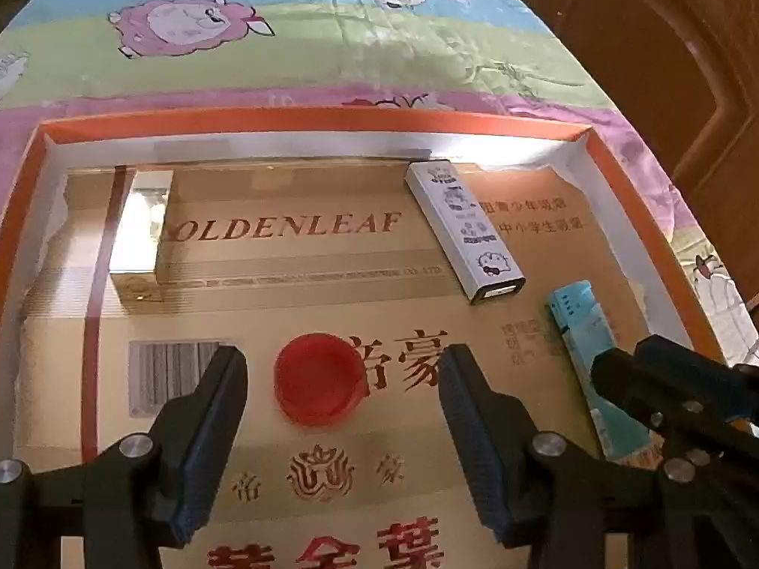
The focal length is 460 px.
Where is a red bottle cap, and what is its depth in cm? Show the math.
Position in the image: (318, 381)
Endpoints: (274, 386), (366, 374)
Size in pixels = sqrt((366 - 274)^2 + (386 - 374)^2) = 93 px
Physical size: about 3.0 cm
Distance from the camera = focal length * physical size / size in pixels = 460 * 3.0 / 93 = 14.8 cm
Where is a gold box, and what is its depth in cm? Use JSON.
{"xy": [142, 238], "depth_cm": 15.9}
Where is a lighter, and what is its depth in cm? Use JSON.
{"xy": [577, 321], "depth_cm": 17.7}
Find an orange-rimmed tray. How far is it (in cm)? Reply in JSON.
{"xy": [277, 122], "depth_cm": 20.5}
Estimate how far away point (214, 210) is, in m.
0.197
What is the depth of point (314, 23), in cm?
32.5
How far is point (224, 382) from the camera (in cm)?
10.1
